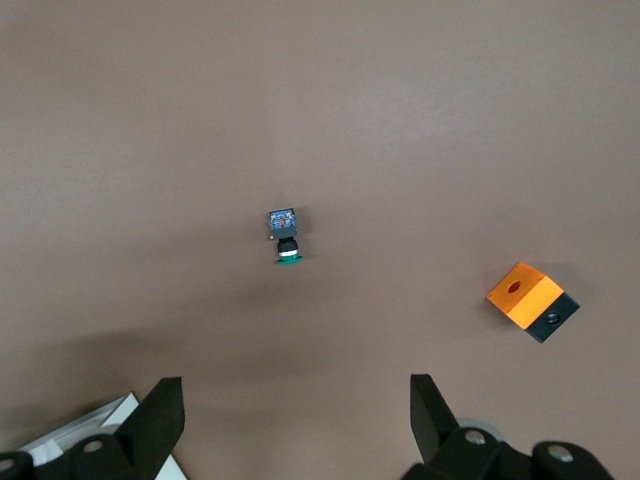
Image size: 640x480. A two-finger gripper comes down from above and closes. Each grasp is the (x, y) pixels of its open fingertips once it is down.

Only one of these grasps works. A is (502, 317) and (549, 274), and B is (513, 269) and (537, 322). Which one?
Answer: A

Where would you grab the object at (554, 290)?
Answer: [[514, 327], [550, 275]]

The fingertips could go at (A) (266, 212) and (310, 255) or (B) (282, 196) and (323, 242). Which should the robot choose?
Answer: A

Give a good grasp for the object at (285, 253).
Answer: [[266, 237], [305, 232]]

